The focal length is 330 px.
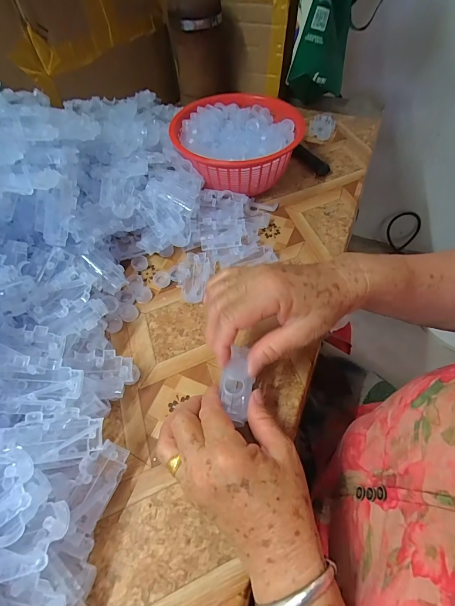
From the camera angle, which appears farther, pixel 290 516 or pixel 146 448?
pixel 146 448

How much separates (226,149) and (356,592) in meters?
0.510

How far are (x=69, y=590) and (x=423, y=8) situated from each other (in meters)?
1.010

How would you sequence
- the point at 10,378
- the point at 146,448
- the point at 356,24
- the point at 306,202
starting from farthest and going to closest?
the point at 356,24 → the point at 306,202 → the point at 146,448 → the point at 10,378

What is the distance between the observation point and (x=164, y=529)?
263 millimetres

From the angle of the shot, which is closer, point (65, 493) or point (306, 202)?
point (65, 493)

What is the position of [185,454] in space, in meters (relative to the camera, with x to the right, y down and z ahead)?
(-0.032, 0.114, 0.248)

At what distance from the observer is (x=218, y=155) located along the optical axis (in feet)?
1.542

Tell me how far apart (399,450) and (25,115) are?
1.632ft

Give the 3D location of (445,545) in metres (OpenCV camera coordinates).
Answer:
(0.133, 0.148, 0.200)

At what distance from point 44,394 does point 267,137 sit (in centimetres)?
44.7

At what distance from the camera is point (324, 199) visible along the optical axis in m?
0.492

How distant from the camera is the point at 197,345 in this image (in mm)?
357

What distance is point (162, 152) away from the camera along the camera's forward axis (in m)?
0.475

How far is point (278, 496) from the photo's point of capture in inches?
8.78

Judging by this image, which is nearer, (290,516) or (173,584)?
(290,516)

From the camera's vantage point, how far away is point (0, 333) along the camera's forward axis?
29.0cm

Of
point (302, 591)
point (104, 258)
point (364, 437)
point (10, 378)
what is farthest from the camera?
point (104, 258)

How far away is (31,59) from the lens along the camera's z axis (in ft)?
1.478

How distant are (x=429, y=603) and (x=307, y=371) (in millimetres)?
183

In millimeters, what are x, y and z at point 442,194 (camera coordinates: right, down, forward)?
(823, -414, 1259)

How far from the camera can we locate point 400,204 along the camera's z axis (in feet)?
4.268

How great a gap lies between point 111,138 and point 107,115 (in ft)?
0.211
